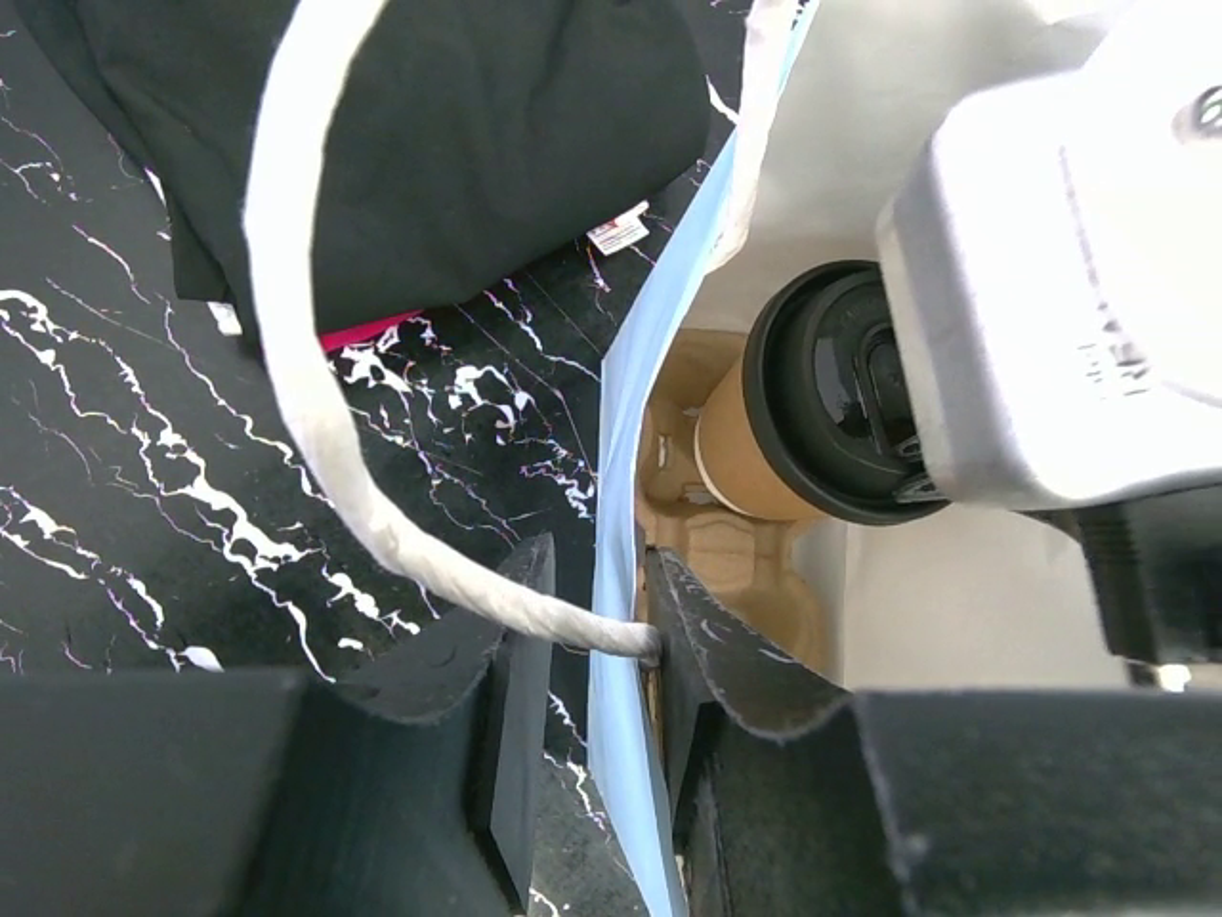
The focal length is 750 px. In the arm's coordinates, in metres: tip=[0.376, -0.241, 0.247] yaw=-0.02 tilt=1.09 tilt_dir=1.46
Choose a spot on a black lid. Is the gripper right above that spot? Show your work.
Black lid: at (829, 409)
Where the gripper would land: (529, 601)
Error right in the picture: about 0.081 m
Error up in the picture: about 0.056 m
Picture right, in the arm's axes = (cos(yaw), sin(yaw)) = (cos(-0.02), sin(-0.02)) = (1.000, -0.020)
Picture up, in the arm's axes = (-sin(yaw), cos(yaw)) = (0.020, 1.000)
Move = error right * picture right + error up * picture up = 0.081 * (1.000, -0.020) + 0.056 * (0.020, 1.000) = (0.082, 0.054) m
Target = tip + move = (0.376, -0.241) + (0.082, 0.054) = (0.458, -0.187) m
Distance to move = sqrt(0.082^2 + 0.054^2) = 0.098 m
Lined up (within 0.02 m)? 0.098 >= 0.02, so no
